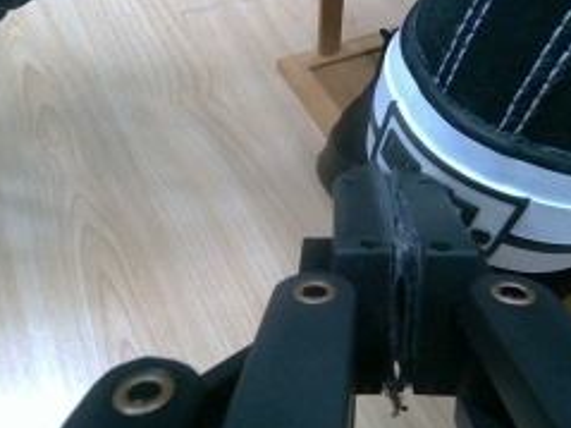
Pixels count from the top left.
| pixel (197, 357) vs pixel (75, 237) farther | Pixel (75, 237). |
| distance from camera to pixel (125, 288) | 33 cm. |
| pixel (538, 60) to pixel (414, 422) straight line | 22 cm. |
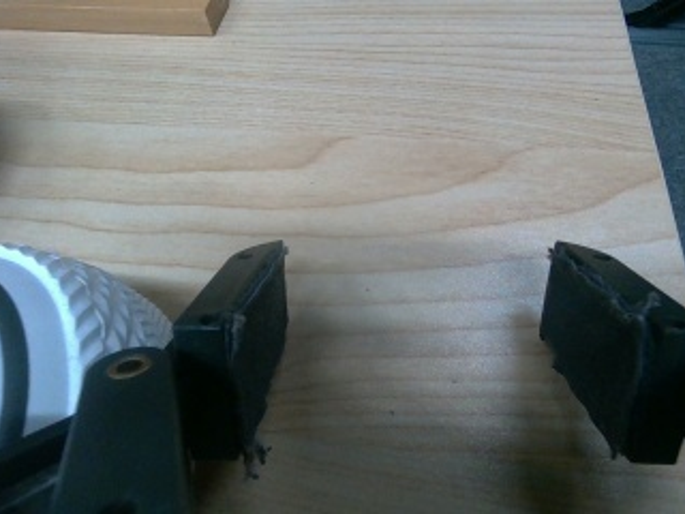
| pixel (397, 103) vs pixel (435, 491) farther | Pixel (397, 103). |
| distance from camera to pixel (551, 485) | 9 cm. |
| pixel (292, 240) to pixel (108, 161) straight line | 7 cm. |
